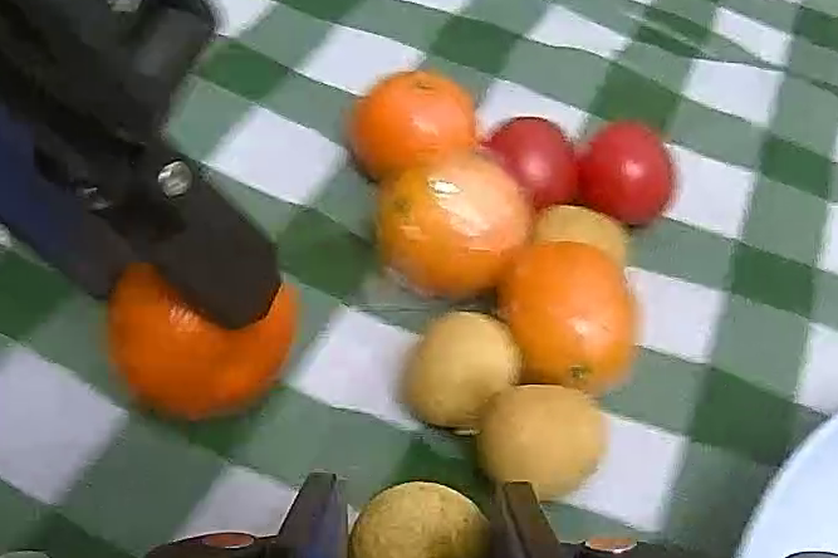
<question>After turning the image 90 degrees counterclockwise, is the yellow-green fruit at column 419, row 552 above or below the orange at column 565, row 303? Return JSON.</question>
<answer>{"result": "below"}</answer>
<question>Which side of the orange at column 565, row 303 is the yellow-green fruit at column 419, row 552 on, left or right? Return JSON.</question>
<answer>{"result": "left"}</answer>
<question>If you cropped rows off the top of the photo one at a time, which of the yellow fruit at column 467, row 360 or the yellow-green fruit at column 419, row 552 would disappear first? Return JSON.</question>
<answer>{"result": "the yellow fruit"}</answer>
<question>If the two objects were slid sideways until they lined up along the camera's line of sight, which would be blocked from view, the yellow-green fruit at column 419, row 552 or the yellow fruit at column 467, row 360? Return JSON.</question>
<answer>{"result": "the yellow fruit"}</answer>
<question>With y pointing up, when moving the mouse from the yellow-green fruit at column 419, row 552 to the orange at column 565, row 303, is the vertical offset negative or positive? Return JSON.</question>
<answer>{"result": "positive"}</answer>
